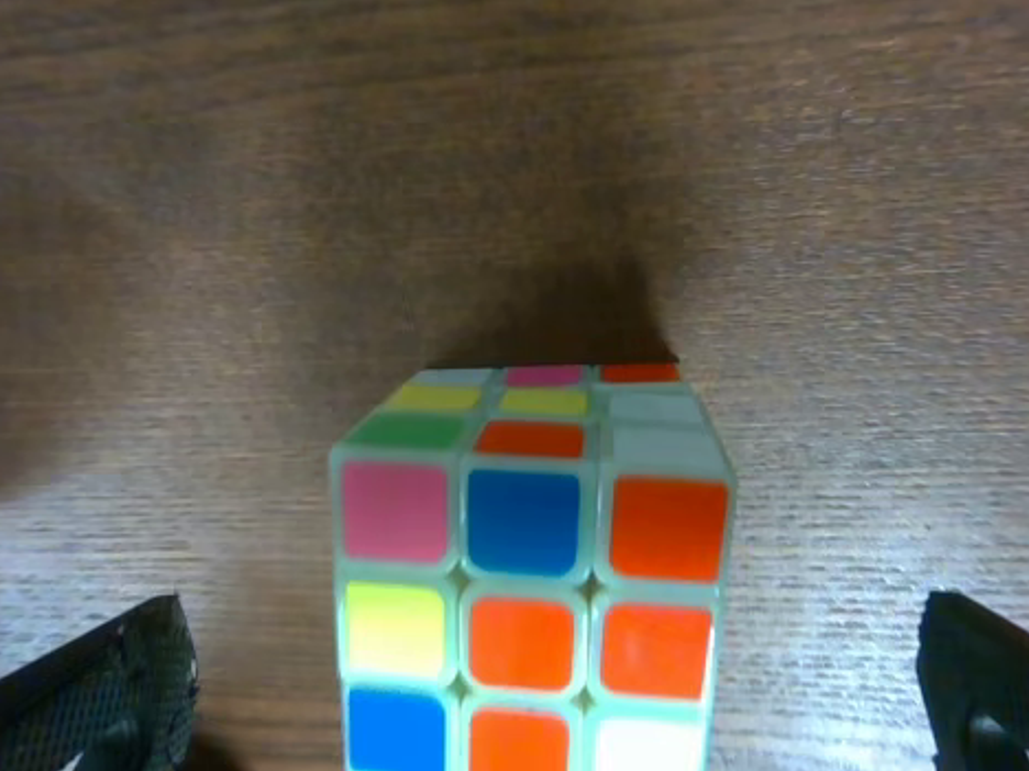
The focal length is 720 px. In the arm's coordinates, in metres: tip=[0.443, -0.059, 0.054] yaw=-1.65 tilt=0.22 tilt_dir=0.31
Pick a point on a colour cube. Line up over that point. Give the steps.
Colour cube: pixel (535, 486)
Where the gripper would land: (538, 614)
Offset right in the image ≈ -0.001 m
Offset up in the image ≈ 0.019 m
Image right, in the arm's axes = (cos(yaw), sin(yaw)) = (cos(-1.65), sin(-1.65)) = (-0.079, -0.997)
Image up, in the arm's axes = (-sin(yaw), cos(yaw)) = (0.997, -0.079)
Move = offset right × image right + offset up × image up = -0.001 × (-0.079, -0.997) + 0.019 × (0.997, -0.079) = (0.019, -0.001) m
Target = tip + move = (0.443, -0.059) + (0.019, -0.001) = (0.462, -0.060) m
Length of the move = √(0.019² + (-0.001)²) = 0.019 m
Lined up already (within 0.02 m)? 0.019 < 0.02, so yes
